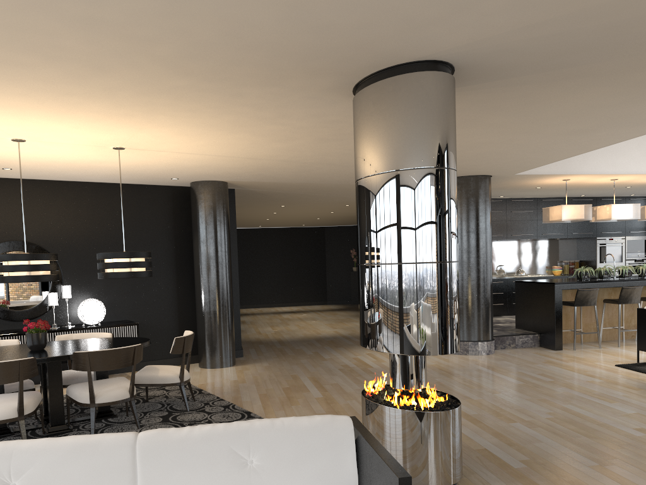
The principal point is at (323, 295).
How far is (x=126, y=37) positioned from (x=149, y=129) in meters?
2.06

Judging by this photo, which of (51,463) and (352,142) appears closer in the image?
(51,463)

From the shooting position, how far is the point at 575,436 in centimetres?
463

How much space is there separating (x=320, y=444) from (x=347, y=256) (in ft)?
56.0

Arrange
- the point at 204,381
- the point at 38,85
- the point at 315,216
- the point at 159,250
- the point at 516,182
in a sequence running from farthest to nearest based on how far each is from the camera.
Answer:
the point at 315,216 → the point at 516,182 → the point at 159,250 → the point at 204,381 → the point at 38,85

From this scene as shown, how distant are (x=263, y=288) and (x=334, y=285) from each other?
2.49 m

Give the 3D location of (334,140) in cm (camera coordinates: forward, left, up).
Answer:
(565, -12, 158)

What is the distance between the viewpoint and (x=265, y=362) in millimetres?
8534

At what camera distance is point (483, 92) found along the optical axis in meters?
4.17

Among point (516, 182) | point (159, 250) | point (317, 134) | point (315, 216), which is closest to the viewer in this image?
point (317, 134)

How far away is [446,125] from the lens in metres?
3.50

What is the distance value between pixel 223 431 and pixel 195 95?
8.54 ft

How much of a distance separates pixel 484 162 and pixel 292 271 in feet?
40.9

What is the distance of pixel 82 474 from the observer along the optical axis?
230cm

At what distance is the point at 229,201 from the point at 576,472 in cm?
661

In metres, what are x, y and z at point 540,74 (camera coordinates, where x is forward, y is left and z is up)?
(3.80, -1.49, 1.51)

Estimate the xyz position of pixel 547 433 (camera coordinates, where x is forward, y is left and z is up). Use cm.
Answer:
(472, -191, -117)

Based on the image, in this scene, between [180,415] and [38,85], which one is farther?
[180,415]

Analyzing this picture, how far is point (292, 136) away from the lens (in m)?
5.39

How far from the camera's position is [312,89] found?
3.96m

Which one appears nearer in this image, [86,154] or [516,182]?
[86,154]

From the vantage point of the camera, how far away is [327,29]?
116 inches

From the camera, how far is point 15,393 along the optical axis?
4.90 metres
